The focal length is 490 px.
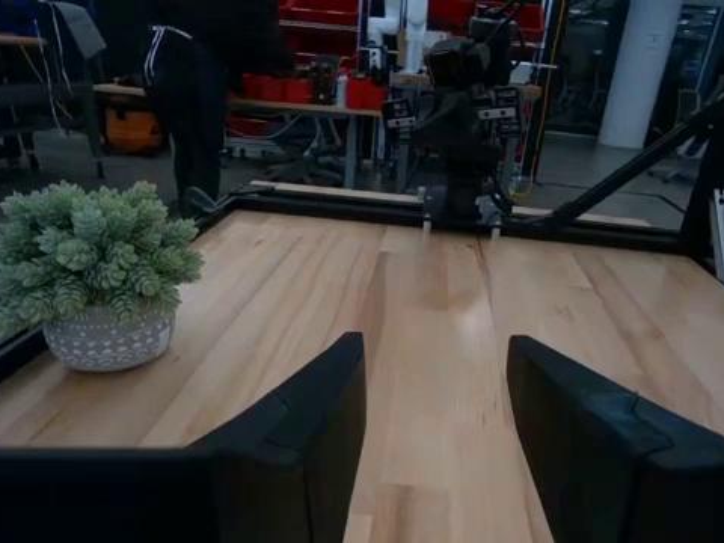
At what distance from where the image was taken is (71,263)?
33.9 cm

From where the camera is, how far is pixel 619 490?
0.061m

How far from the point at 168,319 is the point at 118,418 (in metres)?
0.086

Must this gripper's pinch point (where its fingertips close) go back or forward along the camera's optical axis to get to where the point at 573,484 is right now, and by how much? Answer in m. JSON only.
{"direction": "back", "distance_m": 0.035}

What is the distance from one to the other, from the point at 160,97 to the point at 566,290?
94.45 inches

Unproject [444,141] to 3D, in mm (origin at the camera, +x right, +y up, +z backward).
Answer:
(102, 160, -596)

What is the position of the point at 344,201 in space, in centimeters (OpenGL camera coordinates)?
(-2.8, 12.0, -84.4)

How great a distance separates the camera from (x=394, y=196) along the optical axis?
887 millimetres

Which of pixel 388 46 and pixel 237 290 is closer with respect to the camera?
pixel 237 290

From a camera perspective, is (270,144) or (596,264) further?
(270,144)

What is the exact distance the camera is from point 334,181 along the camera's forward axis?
11.925 ft

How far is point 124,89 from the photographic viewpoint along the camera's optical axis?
336.5cm

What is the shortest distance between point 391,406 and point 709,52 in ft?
21.247

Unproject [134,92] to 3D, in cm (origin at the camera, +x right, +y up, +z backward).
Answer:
(-148.6, 117.7, -334.2)

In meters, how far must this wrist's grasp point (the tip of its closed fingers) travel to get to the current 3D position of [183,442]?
0.287

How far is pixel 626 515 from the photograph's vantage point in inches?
2.35

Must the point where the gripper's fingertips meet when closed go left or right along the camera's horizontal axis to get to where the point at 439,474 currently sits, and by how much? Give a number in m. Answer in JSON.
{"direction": "right", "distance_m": 0.033}

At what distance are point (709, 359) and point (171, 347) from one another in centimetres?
51.6

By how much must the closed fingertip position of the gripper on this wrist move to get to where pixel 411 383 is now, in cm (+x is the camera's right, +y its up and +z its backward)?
(2.2, -7.4, -30.0)

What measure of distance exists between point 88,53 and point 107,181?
868 millimetres

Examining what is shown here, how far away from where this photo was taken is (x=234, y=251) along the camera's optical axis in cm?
64.9

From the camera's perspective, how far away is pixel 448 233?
0.759 m

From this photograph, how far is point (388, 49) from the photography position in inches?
104.75

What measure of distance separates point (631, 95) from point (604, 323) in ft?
18.959

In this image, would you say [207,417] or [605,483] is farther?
[207,417]

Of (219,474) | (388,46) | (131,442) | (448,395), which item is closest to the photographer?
(219,474)

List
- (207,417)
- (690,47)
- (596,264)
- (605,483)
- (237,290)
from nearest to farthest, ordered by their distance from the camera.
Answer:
(605,483) < (207,417) < (237,290) < (596,264) < (690,47)
